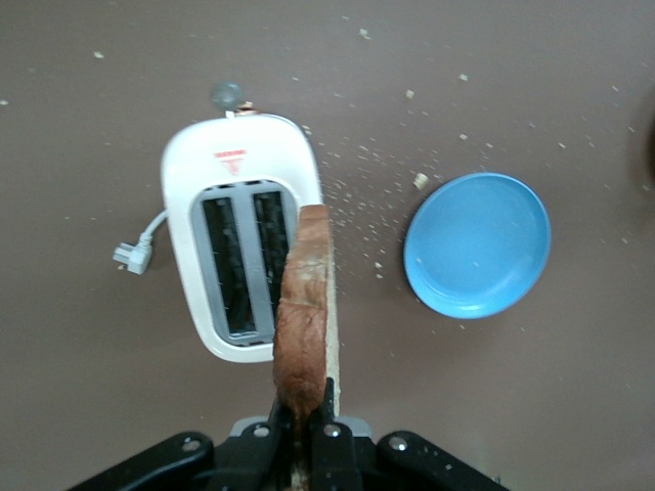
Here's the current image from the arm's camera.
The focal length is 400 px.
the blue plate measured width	0.195m
